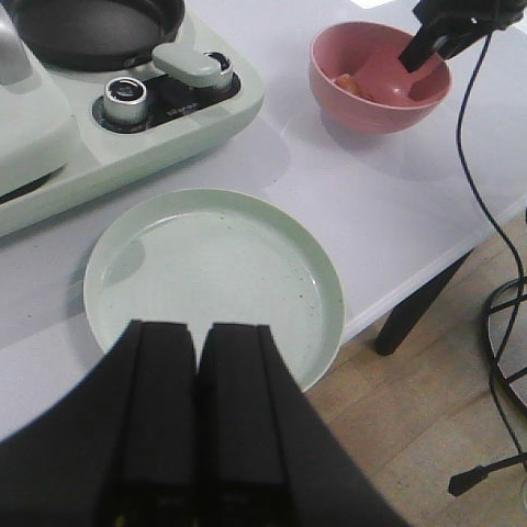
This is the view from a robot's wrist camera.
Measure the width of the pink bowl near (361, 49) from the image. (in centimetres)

Something like 13.5 centimetres.

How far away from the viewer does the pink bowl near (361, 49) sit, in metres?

Roughly 0.558 metres from the viewpoint.

